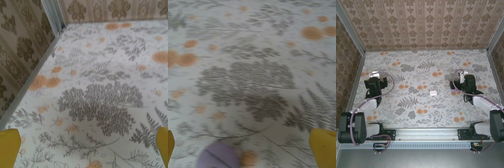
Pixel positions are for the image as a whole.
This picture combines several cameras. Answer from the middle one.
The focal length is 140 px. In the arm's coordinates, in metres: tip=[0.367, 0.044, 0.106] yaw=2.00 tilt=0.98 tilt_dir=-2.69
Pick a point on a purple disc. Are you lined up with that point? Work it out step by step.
Purple disc: at (218, 155)
Spot straight below the gripper: (243, 149)
Error right in the picture ≈ -0.028 m
Error up in the picture ≈ -0.008 m
Picture right, in the arm's axes = (cos(yaw), sin(yaw)) = (cos(2.00), sin(2.00)) = (-0.416, 0.909)
Picture up, in the arm's axes = (-sin(yaw), cos(yaw)) = (-0.909, -0.416)
Move = error right · picture right + error up · picture up = -0.028 · (-0.416, 0.909) + (-0.008) · (-0.909, -0.416) = (0.019, -0.022) m
New position = tip + move = (0.367, 0.044) + (0.019, -0.022) = (0.386, 0.022) m
Distance to move = √(0.019² + (-0.022)²) = 0.029 m
Lined up (within 0.02 m)? 0.029 ≥ 0.02, so no
